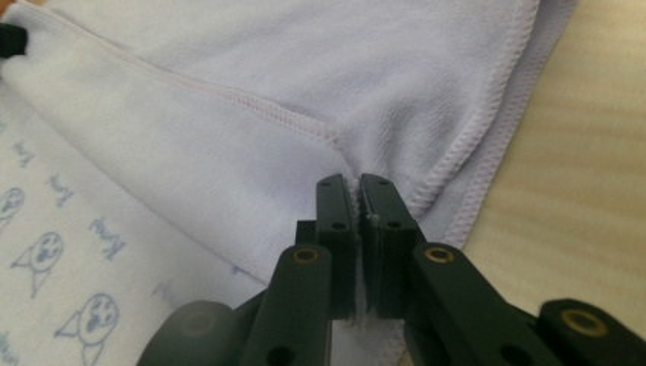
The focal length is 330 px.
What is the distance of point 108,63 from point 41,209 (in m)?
0.097

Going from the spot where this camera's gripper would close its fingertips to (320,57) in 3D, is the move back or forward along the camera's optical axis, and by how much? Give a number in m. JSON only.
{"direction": "forward", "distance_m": 0.043}

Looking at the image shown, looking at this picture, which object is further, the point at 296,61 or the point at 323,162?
the point at 296,61

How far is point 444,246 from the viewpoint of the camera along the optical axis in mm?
72

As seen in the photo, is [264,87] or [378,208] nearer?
[378,208]

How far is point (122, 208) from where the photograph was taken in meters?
0.156

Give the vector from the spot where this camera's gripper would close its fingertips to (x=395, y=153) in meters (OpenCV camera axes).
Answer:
(0.016, -0.019, 0.002)

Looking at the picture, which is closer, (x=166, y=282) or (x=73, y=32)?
(x=166, y=282)

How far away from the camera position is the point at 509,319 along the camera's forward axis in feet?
0.171

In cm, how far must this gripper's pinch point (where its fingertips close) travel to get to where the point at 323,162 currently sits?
2.1

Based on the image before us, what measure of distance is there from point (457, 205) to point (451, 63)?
59mm

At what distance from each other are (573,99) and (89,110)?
0.235m

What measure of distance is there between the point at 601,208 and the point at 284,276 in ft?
0.306

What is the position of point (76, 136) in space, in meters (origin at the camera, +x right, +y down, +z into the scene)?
(-0.138, -0.027, 0.185)

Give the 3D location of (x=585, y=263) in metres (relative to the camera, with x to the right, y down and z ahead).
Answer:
(0.072, 0.022, 0.090)

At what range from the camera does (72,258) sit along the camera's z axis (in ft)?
0.471

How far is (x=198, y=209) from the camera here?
13.6 cm

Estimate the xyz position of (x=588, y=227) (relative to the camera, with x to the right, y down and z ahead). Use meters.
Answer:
(0.076, 0.013, 0.093)

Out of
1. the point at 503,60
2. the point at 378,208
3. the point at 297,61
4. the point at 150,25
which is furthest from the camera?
the point at 150,25

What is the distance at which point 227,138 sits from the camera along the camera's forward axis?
154 mm

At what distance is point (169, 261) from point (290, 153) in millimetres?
63

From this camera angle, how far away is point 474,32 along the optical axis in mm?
123

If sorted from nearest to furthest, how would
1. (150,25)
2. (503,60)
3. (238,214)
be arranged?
1. (503,60)
2. (238,214)
3. (150,25)

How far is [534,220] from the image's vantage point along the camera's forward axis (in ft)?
0.327

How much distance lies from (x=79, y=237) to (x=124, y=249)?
0.102 feet

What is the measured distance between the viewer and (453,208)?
0.310 feet

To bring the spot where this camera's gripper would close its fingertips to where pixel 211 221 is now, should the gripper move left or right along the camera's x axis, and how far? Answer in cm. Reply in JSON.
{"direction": "left", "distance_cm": 5.3}
